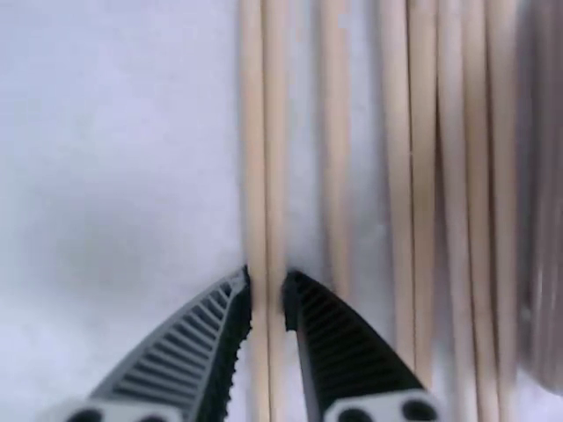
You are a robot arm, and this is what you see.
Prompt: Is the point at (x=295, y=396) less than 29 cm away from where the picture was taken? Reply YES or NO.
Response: YES

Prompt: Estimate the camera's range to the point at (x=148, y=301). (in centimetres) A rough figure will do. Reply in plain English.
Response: Along the camera's viewing axis, the point at (x=148, y=301) is 13 cm out.

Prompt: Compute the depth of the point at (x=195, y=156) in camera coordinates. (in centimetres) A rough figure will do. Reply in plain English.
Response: The range from the camera to the point at (x=195, y=156) is 11 cm.

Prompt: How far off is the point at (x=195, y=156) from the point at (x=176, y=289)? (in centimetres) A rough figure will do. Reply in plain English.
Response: The vector from the point at (x=176, y=289) to the point at (x=195, y=156) has a length of 5 cm.

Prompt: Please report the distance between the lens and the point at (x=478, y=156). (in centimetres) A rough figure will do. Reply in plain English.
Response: In camera coordinates, the point at (x=478, y=156) has a depth of 11 cm.

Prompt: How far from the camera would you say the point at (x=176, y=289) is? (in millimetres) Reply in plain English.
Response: Along the camera's viewing axis, the point at (x=176, y=289) is 128 mm out.

